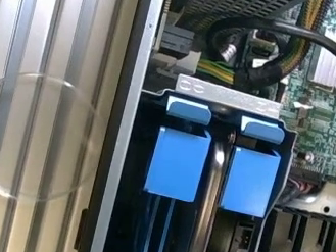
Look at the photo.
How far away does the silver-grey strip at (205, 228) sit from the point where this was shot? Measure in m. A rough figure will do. Around 0.17m.
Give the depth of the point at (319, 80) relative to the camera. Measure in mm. Roughly 301mm.
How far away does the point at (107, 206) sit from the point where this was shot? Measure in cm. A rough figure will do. Somewhere near 14cm.
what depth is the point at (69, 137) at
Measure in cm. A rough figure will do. That's 31cm.
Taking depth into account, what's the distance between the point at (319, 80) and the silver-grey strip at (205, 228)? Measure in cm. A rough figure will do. approx 18cm
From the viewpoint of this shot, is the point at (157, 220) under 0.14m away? no
